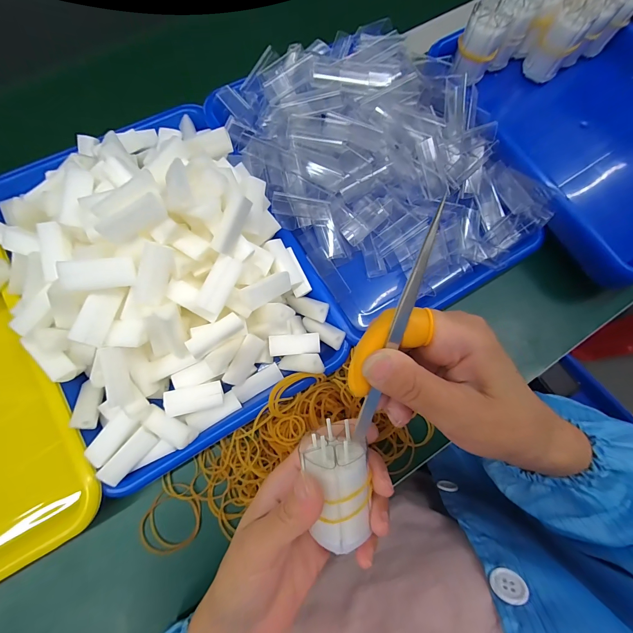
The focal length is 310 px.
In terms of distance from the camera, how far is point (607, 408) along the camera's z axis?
0.567m

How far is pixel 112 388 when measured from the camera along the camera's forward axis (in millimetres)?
237

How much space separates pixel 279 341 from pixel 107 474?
6.63 inches

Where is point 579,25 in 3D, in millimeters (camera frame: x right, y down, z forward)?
(267, -296, 320)

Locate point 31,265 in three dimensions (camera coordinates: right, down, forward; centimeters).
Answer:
(-21.8, -3.9, 24.1)

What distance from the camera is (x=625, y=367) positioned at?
111.3cm

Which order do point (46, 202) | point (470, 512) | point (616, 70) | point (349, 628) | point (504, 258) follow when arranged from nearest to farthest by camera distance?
point (349, 628) → point (46, 202) → point (470, 512) → point (504, 258) → point (616, 70)

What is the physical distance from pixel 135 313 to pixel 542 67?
50.0 cm

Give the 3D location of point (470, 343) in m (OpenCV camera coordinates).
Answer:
(0.075, 0.013, 0.154)

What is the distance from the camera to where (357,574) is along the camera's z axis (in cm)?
23.8

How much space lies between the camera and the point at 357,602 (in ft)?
0.700

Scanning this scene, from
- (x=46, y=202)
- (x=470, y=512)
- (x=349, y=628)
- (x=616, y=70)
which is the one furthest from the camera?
(x=616, y=70)

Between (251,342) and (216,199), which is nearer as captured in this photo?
(216,199)

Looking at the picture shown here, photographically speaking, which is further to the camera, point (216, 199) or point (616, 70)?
point (616, 70)

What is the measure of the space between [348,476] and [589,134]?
1.786 ft

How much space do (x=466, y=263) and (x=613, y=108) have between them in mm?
324

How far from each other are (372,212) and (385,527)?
26.7cm

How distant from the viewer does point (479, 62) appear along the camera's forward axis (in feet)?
1.130

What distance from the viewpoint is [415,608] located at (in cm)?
19.4

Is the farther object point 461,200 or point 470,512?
point 461,200

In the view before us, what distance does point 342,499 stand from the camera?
175 mm

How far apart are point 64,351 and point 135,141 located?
0.214 m

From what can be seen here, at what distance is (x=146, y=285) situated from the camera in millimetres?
232
